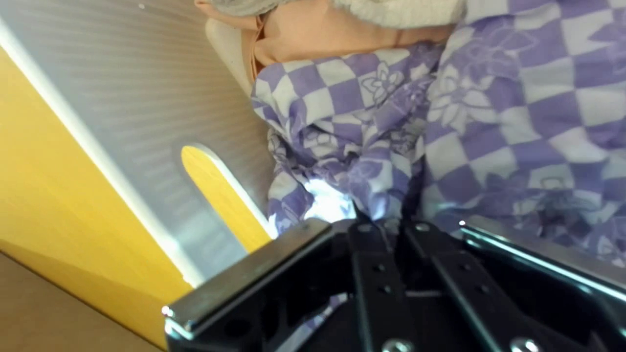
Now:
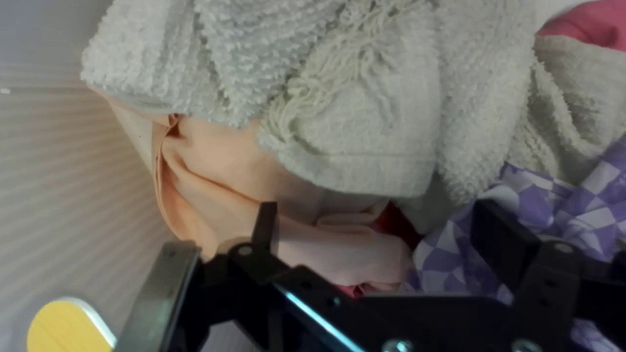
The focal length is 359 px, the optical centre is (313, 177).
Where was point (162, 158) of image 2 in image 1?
[255, 59]
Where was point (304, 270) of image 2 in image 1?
on the gripper
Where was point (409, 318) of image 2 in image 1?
on the gripper
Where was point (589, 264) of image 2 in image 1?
on the gripper
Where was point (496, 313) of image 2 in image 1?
on the gripper
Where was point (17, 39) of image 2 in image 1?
out of view
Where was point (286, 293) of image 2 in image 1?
on the gripper
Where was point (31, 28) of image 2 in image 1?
out of view
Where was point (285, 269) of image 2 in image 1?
on the gripper
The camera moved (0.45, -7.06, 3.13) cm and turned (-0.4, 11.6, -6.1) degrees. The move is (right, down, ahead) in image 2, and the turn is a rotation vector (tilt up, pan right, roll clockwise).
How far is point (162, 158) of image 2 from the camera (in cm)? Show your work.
In image 1: (255, 59)
Lens distortion: small
With the camera's turn undone = (255, 59) rotated by (0.4, -11.6, 6.1) degrees = (191, 40)
Shift in y = 40 − 158 = -118 px
Pixels from centre = 40 − 177 = -137 px
Depth = (focal length × move down − pixels from centre × move ahead) ÷ shift = (359 × (-7.06) − (-137) × 3.13) ÷ (-118) = (-2534.54 − (-428.81)) ÷ (-118) = -2105.73 ÷ (-118) = 17.8 cm
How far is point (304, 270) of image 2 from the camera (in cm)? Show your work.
In image 1: it moves with the camera, so can't triangulate
Depth by eye ≈ 9.6 cm
